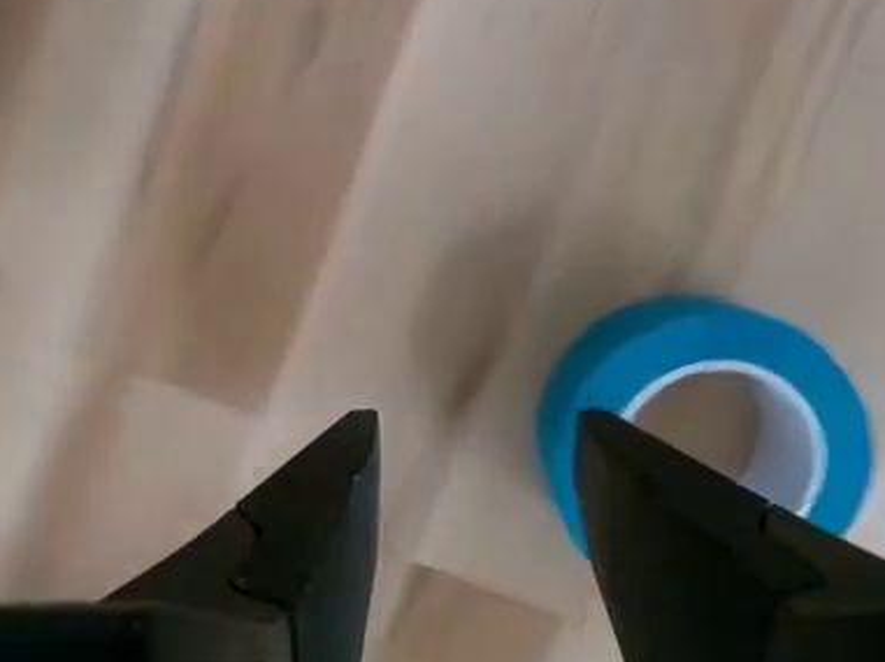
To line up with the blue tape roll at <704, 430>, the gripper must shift right.
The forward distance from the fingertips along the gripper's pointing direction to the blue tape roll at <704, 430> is 5.5 cm.
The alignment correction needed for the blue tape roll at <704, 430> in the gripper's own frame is 5.5 cm to the right and 2.9 cm down.
